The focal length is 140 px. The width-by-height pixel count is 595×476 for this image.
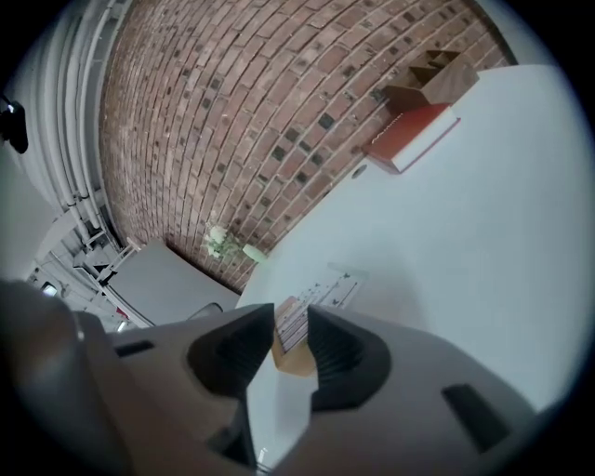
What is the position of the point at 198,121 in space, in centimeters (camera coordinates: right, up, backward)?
(-36.0, 44.9, -39.5)

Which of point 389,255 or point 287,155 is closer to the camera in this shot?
point 389,255

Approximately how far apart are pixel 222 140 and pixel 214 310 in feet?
1.833

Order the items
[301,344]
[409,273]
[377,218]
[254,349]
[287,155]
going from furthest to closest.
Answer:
[287,155], [377,218], [301,344], [409,273], [254,349]

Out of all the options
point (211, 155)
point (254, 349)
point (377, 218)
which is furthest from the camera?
point (211, 155)

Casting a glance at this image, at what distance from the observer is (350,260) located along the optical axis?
0.205 meters

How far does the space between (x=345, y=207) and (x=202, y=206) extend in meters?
0.674

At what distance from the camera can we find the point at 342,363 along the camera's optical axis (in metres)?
0.062

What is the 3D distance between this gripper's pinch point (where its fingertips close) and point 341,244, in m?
0.180

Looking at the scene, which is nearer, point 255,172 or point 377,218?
point 377,218

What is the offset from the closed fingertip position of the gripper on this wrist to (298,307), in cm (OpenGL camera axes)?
(1.9, -5.6, -9.6)

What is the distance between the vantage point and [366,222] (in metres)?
0.221

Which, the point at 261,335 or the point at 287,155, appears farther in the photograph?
the point at 287,155

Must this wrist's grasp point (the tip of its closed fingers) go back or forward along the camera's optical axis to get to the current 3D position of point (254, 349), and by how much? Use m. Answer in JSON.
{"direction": "back", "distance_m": 0.027}

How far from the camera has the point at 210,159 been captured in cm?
48.9

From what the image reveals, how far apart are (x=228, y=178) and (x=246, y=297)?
0.517 metres

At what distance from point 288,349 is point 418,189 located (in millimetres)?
271

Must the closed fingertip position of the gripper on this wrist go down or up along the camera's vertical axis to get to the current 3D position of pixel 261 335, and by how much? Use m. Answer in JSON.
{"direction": "down", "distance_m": 0.020}

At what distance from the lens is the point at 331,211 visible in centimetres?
37.8

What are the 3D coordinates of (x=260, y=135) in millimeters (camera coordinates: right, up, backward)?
(-102, 345, -413)

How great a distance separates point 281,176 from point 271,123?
185 millimetres

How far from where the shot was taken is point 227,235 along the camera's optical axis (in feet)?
2.093

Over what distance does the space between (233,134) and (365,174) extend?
0.460m

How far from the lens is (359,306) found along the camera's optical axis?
0.471 feet

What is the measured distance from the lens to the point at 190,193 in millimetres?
609

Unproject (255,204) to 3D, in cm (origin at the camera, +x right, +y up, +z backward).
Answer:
(-15.3, 13.5, -58.4)

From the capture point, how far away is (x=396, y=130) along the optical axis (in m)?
0.223
